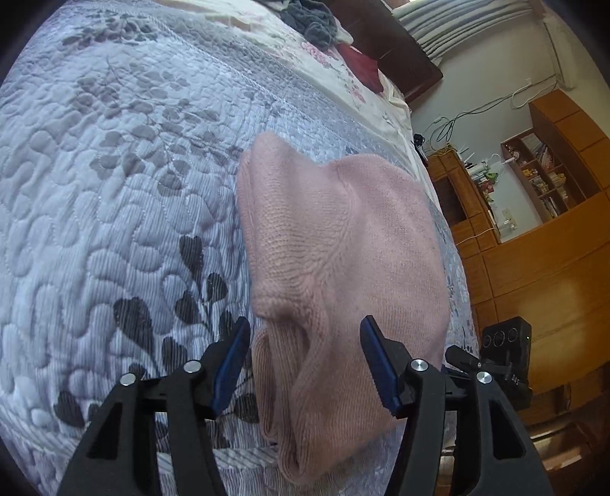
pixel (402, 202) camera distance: 8.7 inches.
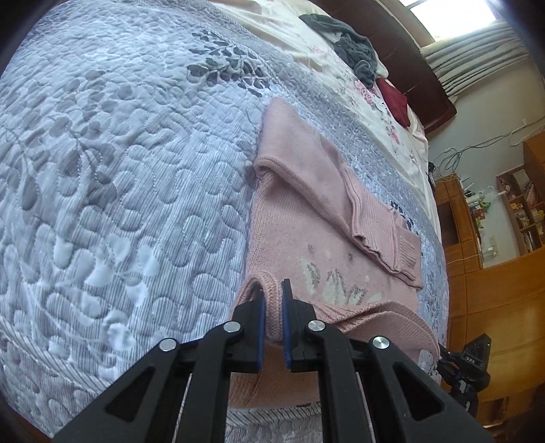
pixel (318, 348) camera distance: 2.8 inches.
